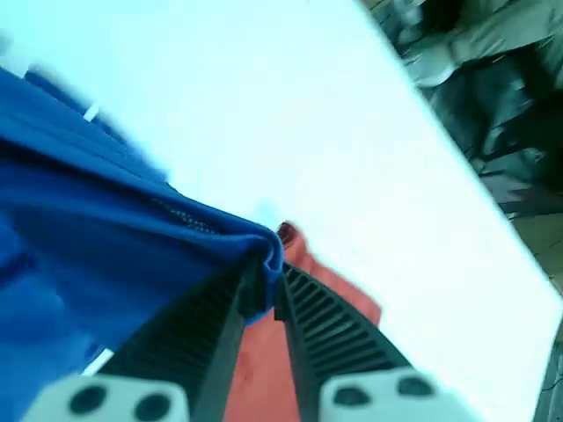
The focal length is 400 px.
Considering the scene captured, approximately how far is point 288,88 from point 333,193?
9.8cm

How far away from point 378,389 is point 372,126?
338 mm

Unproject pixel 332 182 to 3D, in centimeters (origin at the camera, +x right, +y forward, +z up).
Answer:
(3.7, 34.9, 2.6)

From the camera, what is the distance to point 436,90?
5.891 feet

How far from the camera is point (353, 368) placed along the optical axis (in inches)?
3.37

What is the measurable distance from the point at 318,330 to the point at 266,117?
9.69 inches

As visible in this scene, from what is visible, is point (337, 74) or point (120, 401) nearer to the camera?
point (120, 401)

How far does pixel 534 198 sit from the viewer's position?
1.82 metres

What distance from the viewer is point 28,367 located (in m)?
0.20

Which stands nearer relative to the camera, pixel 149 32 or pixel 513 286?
pixel 149 32

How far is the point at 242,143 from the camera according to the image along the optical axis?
0.30 metres

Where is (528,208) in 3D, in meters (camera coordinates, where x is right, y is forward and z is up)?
(1.122, 1.873, 0.012)

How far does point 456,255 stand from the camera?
0.43 m

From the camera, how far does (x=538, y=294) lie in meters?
0.52

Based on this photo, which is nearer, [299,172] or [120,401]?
[120,401]

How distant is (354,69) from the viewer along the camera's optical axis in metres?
0.38

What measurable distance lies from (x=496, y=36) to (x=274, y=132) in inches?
55.11

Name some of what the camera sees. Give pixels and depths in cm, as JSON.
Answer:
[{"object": "red shirt", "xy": [257, 378], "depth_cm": 26.5}]
